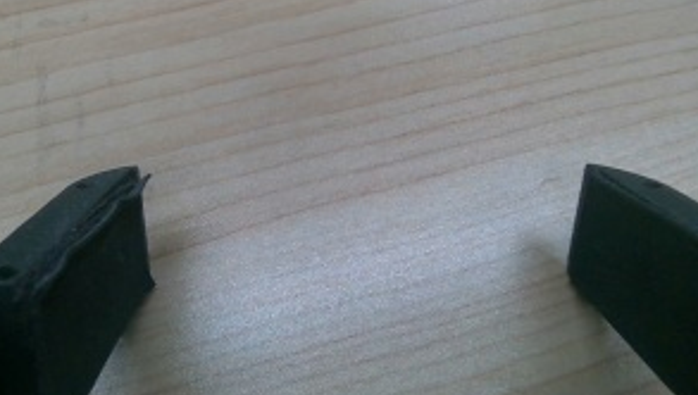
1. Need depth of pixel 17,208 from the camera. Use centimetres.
Its depth is about 11 cm.
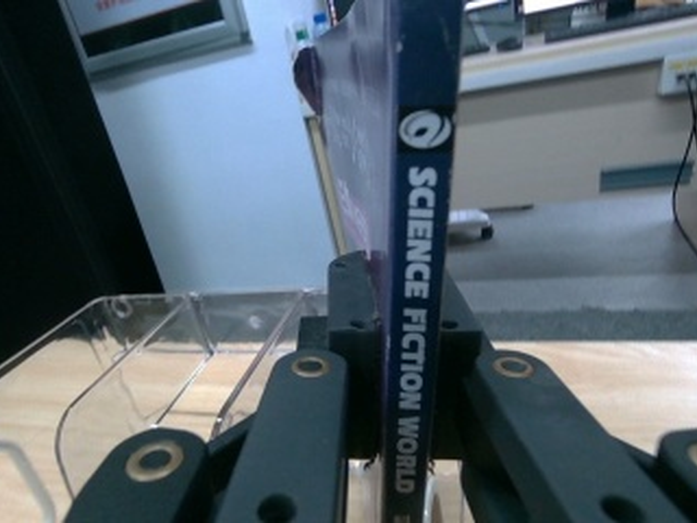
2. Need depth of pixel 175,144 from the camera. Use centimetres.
Its depth is about 162 cm.
